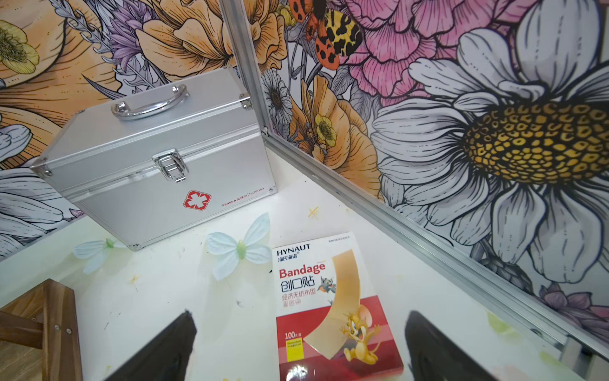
- If we only count the gripper's forward direction, how far is the bandage box near (330, 314) from the fingertips? Round it.
- 8cm
- In the end effector's frame, what displacement reaches the silver metal case near (157, 158)? Round it.
- left: 18cm, up: 1cm, forward: 20cm
- how far left or right do the fingers have to go to be in line with the bandage box near (330, 314)
Round it.
- right: 3cm
